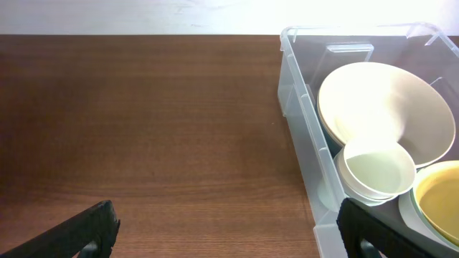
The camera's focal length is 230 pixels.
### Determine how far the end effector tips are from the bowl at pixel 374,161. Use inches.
9.7 inches

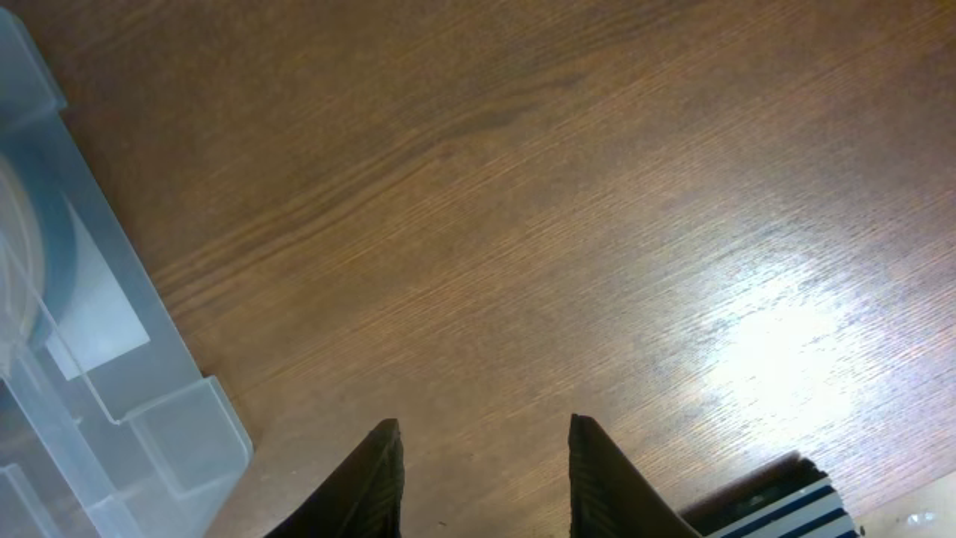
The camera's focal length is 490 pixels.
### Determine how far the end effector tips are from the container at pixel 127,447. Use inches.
14.8 inches

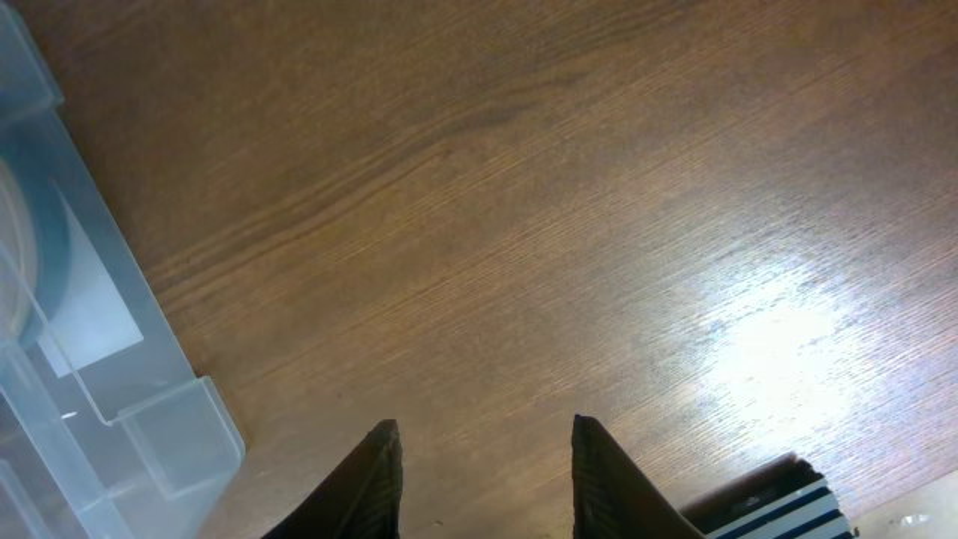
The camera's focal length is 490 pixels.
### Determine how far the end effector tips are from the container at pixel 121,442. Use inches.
14.8 inches

